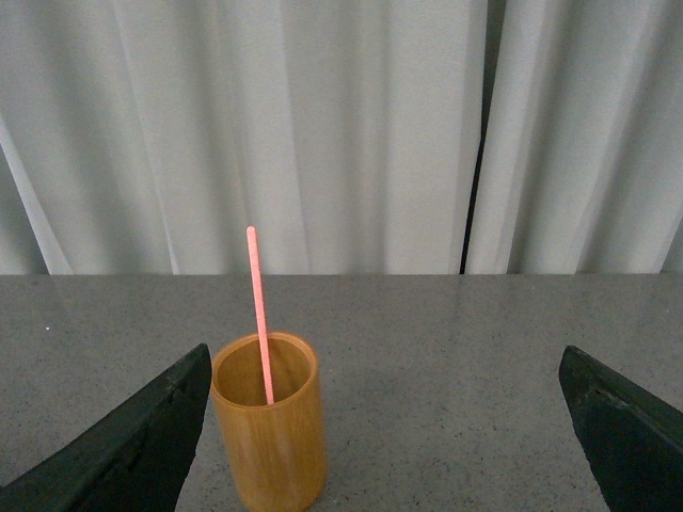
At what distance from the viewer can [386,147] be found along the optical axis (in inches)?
22.42

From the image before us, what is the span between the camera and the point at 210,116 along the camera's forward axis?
0.564 m

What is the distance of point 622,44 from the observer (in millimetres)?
490

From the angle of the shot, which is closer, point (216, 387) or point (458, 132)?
point (216, 387)

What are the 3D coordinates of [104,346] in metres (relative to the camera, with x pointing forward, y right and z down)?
(0.522, -0.294, 0.104)

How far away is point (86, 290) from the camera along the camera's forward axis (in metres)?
0.630

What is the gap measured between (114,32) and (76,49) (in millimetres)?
67

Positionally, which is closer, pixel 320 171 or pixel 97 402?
pixel 97 402

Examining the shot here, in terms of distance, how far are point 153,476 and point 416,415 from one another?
0.380 m

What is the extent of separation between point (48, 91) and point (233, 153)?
0.783 ft

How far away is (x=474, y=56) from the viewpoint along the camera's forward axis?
0.507 metres

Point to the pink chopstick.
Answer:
[257,310]

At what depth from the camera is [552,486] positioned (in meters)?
0.355

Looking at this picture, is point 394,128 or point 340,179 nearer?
point 394,128

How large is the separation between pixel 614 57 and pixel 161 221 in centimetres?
63.5

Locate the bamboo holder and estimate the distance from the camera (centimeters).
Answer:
(271, 449), 28.9 centimeters

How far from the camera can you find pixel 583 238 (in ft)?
2.021

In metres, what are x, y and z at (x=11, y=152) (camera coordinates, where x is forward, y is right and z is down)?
(0.557, -0.438, -0.146)

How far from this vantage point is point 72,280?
65.7cm
